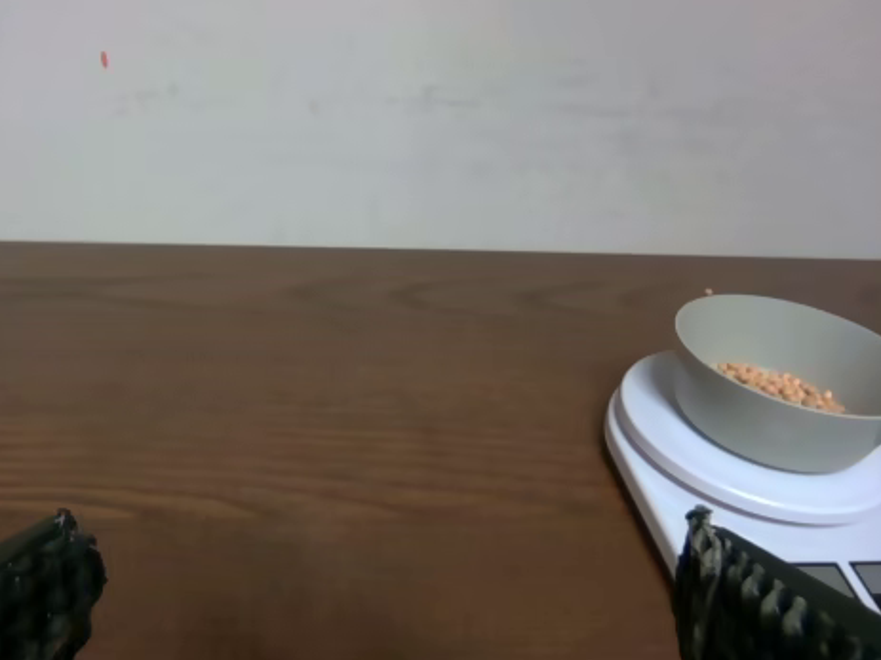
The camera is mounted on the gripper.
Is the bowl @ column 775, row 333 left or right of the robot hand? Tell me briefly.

Going by the photo, right.

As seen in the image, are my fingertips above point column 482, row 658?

Yes.

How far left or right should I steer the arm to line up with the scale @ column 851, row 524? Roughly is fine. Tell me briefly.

Close to 22 cm to the right.

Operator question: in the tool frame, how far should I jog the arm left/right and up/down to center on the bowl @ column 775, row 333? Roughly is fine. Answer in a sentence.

Go 23 cm to the right and 8 cm down.

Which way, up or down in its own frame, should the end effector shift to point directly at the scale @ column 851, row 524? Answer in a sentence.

Shift down.

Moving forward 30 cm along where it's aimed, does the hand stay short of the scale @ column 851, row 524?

No

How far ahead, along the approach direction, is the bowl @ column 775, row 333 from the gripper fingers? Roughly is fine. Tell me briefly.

The bowl @ column 775, row 333: 26 cm.

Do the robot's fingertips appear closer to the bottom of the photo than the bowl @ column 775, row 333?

Yes.

